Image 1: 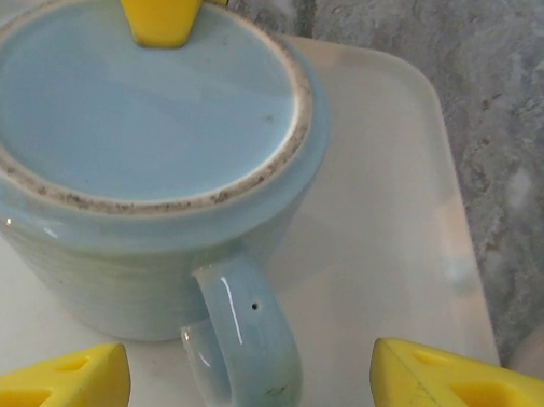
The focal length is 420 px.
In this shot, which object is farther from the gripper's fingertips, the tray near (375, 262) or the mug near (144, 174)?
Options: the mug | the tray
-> the tray
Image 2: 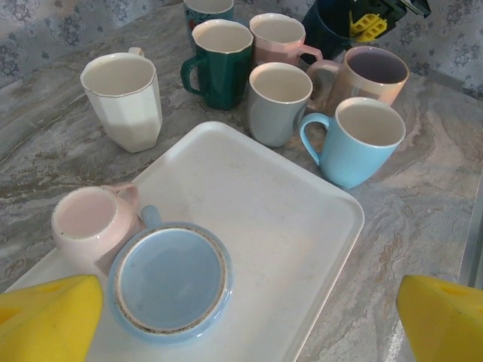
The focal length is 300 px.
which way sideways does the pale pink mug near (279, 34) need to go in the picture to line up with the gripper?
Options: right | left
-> left
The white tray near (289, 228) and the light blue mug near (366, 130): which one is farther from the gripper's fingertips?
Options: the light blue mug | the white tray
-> the light blue mug
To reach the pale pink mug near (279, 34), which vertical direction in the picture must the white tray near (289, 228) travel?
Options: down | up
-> up
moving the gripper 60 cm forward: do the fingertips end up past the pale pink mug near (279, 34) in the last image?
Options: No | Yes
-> Yes
